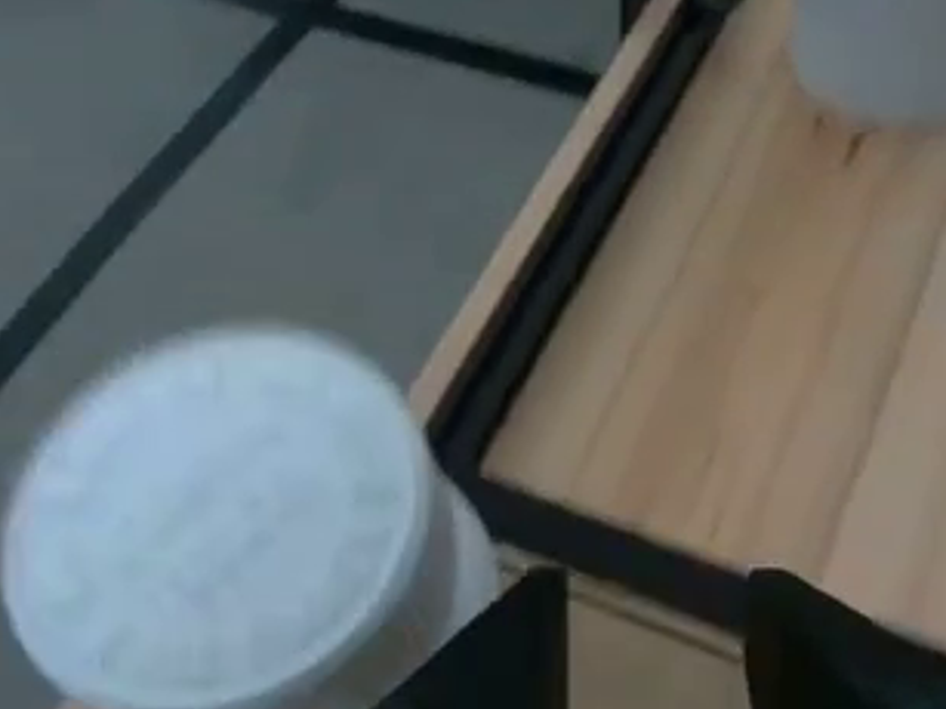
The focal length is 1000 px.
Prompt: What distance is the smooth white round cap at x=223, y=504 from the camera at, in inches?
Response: 3.8 inches from the camera.

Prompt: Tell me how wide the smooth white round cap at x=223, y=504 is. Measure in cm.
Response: It's about 4.2 centimetres across.

